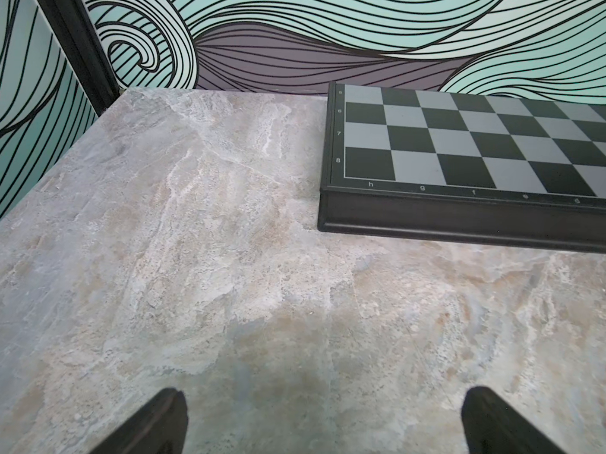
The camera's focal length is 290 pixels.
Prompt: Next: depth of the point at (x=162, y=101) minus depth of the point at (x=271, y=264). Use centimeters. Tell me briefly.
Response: by 17.2 cm

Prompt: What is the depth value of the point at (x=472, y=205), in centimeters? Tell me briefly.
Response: It's 21.3 cm away.

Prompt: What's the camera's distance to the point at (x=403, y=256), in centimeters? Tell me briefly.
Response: Close to 21.9 cm.

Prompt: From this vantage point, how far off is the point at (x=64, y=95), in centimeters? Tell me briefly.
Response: It's roughly 38.0 cm from the lens.

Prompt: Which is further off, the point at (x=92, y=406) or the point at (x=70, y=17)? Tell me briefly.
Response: Looks like the point at (x=70, y=17).

